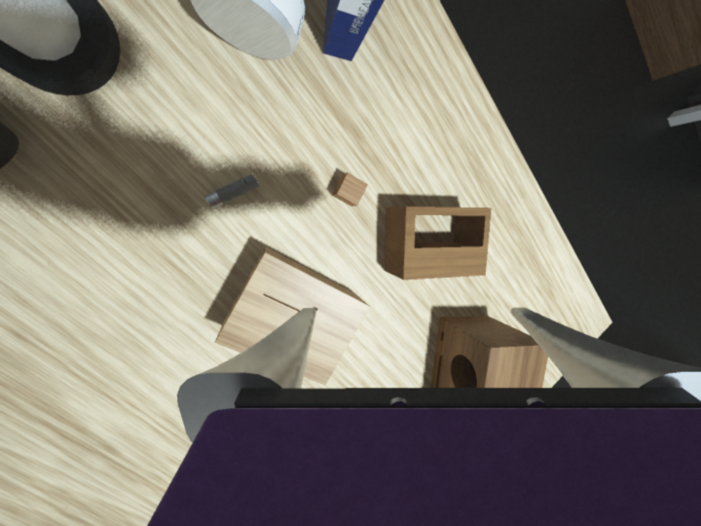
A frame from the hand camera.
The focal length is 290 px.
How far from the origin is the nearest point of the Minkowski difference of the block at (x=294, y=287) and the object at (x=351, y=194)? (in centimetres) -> 8.3
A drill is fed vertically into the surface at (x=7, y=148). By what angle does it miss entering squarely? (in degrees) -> 90
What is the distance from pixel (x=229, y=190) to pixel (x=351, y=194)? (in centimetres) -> 11.9
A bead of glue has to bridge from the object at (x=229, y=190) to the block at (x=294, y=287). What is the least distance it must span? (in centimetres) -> 5.6
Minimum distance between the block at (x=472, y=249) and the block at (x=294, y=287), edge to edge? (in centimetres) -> 4.3
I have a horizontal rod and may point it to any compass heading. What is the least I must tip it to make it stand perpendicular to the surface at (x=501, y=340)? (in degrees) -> 0
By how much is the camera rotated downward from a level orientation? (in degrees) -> 72
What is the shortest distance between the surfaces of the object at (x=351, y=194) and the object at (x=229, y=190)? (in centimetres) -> 7.5
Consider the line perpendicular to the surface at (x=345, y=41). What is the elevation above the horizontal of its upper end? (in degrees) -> 0
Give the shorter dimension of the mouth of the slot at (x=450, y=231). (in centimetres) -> 3.3
